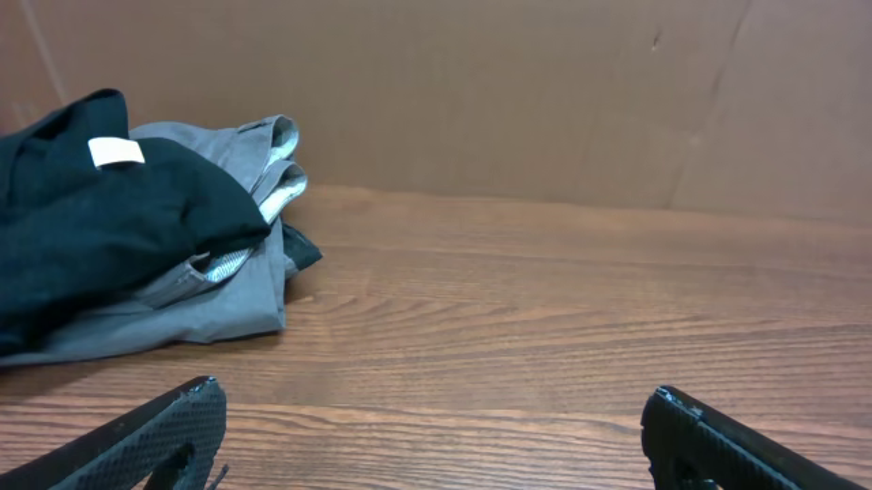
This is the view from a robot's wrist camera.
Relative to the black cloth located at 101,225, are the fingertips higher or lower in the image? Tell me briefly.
The fingertips are lower in the image.
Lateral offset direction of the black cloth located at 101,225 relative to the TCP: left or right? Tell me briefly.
Left for the black cloth located at 101,225.
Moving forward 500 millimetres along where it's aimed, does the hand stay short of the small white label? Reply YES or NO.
NO
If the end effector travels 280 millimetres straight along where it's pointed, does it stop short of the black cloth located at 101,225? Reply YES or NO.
NO
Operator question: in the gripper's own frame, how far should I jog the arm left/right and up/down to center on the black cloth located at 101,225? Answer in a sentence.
It's 217 millimetres left and 40 millimetres down in the gripper's frame.
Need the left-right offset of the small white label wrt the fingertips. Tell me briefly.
Approximately 262 millimetres left.
